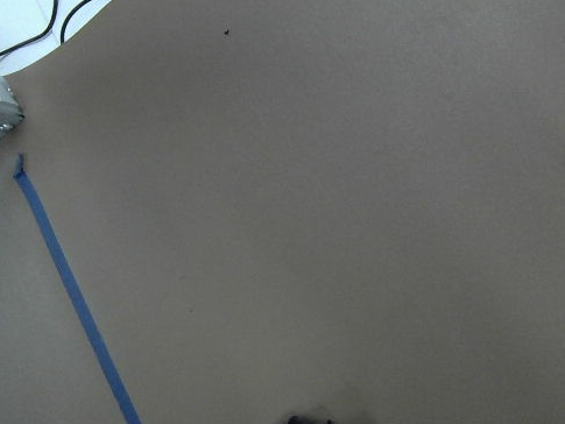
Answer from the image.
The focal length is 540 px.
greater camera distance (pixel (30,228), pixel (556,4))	Pixel (30,228)
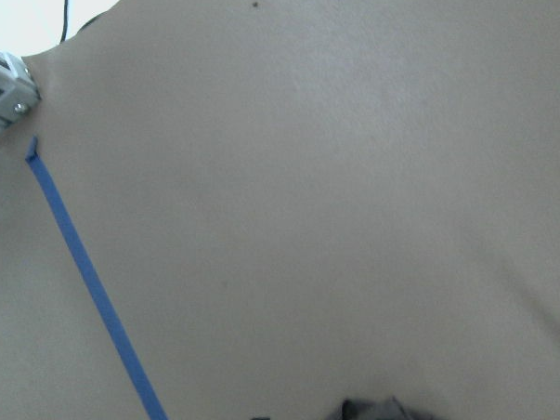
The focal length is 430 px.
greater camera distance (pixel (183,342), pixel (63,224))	Pixel (63,224)
